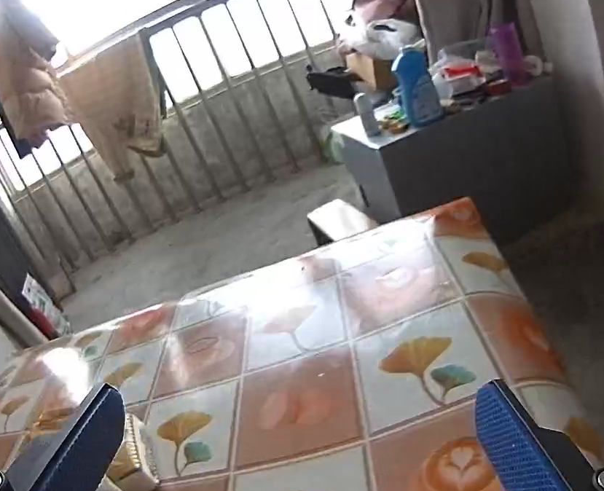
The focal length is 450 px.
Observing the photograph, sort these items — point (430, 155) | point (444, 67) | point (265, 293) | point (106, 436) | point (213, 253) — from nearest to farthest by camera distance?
point (106, 436)
point (265, 293)
point (430, 155)
point (444, 67)
point (213, 253)

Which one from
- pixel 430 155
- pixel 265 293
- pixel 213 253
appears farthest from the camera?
pixel 213 253

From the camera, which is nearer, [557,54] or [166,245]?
[557,54]

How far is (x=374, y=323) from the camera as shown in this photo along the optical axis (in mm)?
332

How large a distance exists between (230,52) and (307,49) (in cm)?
38.0

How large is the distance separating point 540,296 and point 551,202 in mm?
346

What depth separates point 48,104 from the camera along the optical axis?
5.060 feet

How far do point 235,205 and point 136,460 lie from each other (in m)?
2.014

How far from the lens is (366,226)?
3.686 ft

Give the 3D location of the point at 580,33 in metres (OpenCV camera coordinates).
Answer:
(0.705, -0.553, 0.889)

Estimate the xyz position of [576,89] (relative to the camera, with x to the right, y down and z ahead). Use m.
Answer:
(0.752, -0.438, 1.014)

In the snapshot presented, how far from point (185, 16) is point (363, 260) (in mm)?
2012

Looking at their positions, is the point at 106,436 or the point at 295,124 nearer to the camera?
the point at 106,436

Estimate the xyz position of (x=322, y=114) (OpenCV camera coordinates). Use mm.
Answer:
(105, -679, 2256)

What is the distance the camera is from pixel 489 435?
9.7 centimetres

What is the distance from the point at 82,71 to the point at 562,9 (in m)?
2.046

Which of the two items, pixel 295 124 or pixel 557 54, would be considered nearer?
pixel 557 54

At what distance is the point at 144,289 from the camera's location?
5.891ft

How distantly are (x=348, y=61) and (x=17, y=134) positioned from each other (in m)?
1.388

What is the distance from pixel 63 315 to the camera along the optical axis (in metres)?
1.721

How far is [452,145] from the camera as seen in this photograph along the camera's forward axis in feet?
3.202

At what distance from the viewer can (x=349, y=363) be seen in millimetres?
306

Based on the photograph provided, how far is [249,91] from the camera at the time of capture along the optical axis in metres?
2.171
